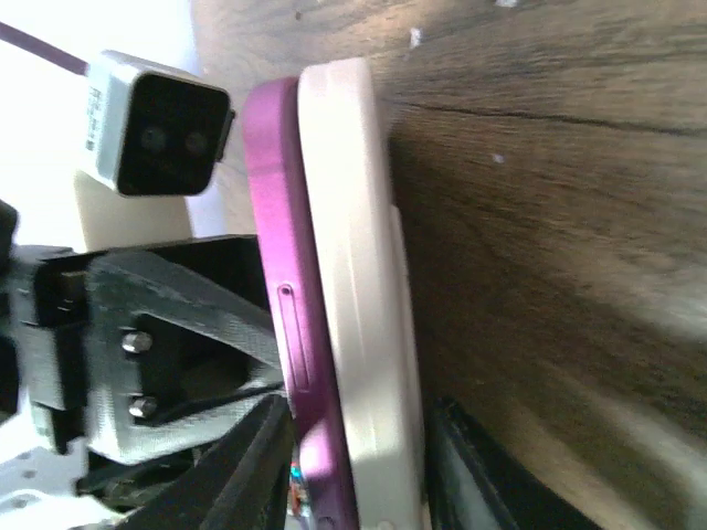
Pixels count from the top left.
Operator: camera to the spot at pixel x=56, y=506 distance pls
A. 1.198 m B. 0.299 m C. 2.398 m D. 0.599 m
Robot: B.
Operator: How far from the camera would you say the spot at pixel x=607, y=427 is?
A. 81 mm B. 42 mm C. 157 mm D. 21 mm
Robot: A.
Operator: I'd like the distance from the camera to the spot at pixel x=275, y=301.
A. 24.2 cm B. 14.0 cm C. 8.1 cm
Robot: C.
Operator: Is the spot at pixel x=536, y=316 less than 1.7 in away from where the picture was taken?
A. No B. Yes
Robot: A.
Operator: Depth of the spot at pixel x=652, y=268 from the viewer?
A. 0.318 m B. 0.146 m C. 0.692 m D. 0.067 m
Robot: D.
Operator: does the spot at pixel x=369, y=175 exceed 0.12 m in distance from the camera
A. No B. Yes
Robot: A.
